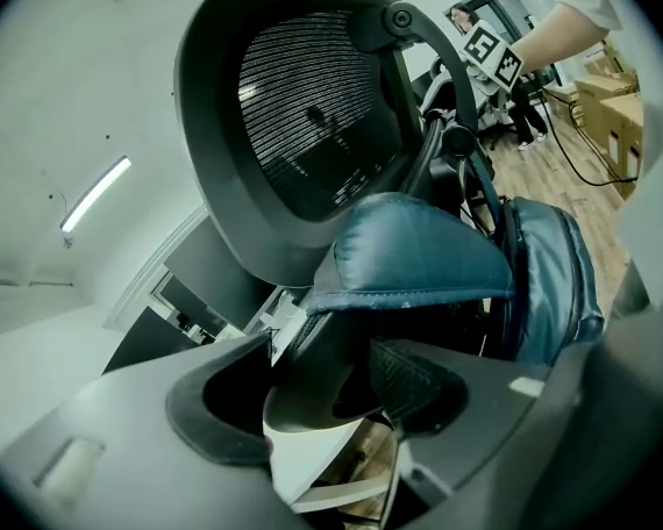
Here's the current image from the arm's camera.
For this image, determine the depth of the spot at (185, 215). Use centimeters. 234.1
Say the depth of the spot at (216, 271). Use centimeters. 41.4
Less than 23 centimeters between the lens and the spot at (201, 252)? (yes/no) no
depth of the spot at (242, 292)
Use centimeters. 43.9
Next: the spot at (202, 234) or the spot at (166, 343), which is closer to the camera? spot at (202, 234)
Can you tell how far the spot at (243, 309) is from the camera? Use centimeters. 43.5
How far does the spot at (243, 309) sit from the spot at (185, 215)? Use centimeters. 308.0
